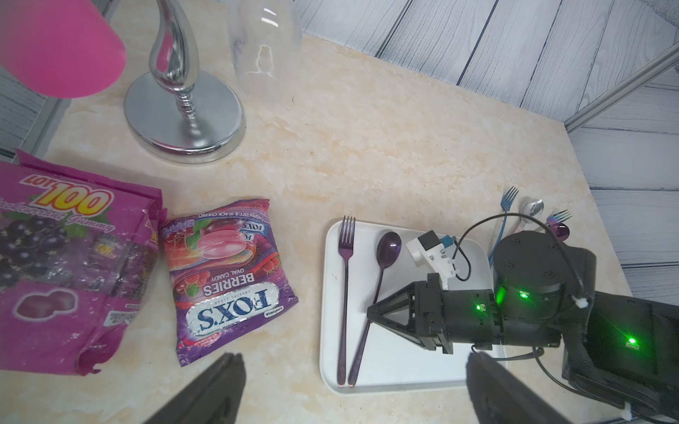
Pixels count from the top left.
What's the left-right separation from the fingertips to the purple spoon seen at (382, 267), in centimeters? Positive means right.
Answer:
5.4
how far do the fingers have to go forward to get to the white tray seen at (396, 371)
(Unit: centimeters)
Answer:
14.1
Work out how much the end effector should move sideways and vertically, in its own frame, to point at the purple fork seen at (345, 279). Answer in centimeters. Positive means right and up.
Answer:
-0.1, -13.0
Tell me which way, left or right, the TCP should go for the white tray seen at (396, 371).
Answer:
right
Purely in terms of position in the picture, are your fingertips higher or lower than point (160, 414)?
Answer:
higher
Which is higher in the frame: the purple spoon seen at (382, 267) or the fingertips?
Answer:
the purple spoon seen at (382, 267)
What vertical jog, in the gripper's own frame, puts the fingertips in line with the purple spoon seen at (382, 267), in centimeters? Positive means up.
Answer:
-13.1
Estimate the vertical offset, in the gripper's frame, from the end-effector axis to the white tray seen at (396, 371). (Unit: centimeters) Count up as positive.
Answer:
-22.5
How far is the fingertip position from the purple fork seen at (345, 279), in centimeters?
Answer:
24.2
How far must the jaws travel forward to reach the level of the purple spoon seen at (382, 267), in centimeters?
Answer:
23.1
